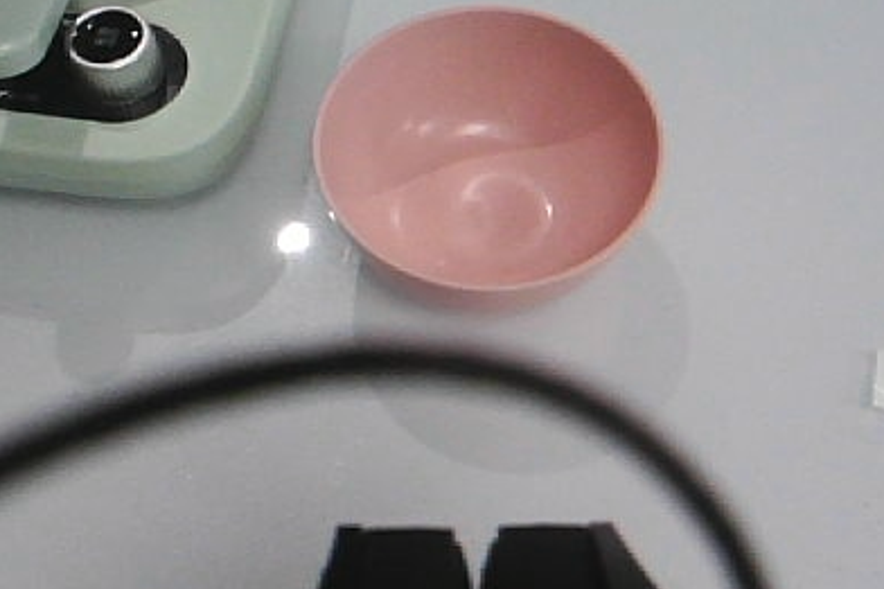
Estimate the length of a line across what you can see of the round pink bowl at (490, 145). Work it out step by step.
Real size: about 13.2 cm
Edges: (314, 153), (659, 153)
Apparent size = 659 - 314 = 345 px
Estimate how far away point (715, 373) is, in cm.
44.1
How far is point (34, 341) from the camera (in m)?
0.45
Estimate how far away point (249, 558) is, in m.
0.41
